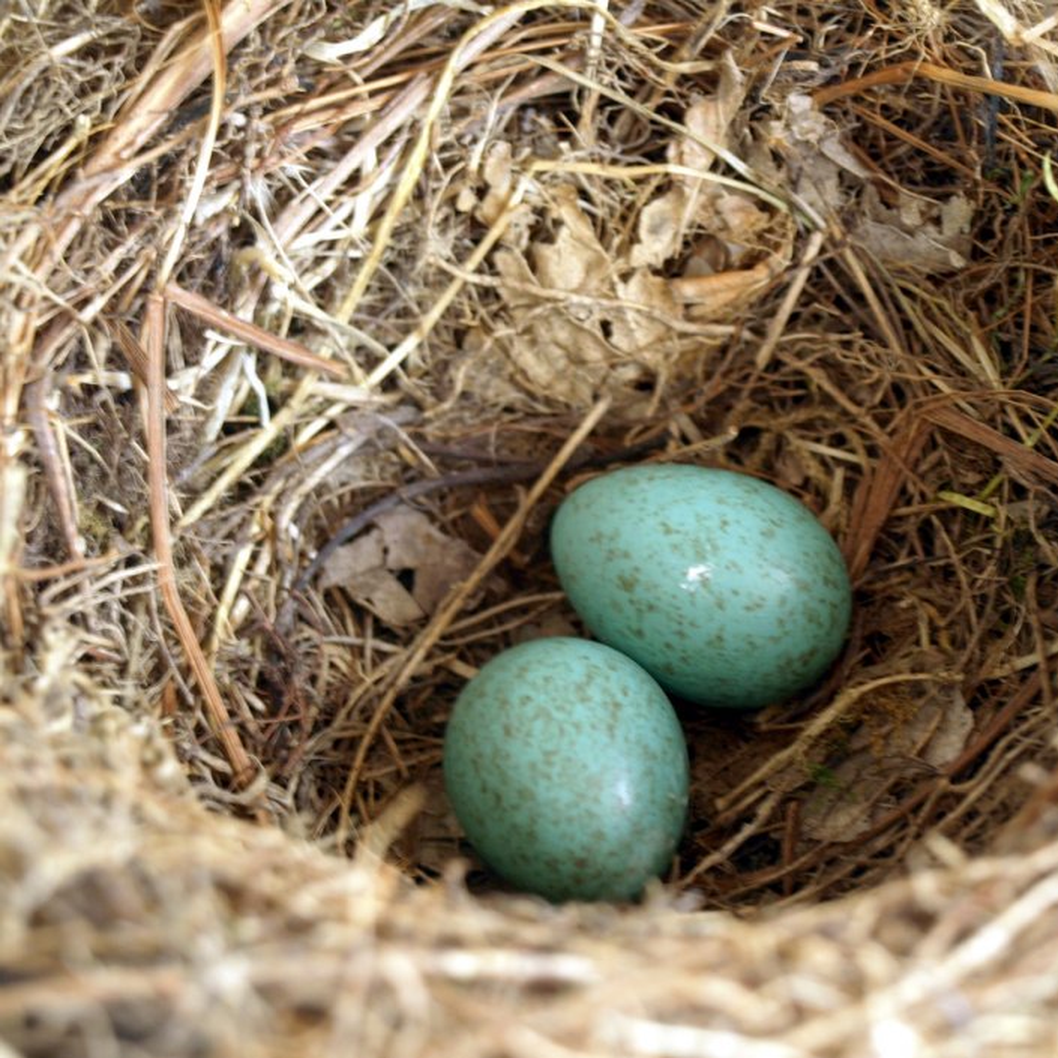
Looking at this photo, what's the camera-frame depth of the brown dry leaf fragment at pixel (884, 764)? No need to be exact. Depth: 20cm.
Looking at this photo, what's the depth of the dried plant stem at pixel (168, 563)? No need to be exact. Depth: 19cm.
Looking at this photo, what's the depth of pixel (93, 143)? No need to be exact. Depth: 19cm.
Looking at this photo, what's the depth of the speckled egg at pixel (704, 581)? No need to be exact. Depth: 20cm.
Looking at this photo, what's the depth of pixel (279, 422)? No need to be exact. Depth: 20cm.
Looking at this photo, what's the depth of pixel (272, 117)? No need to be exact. Depth: 20cm.
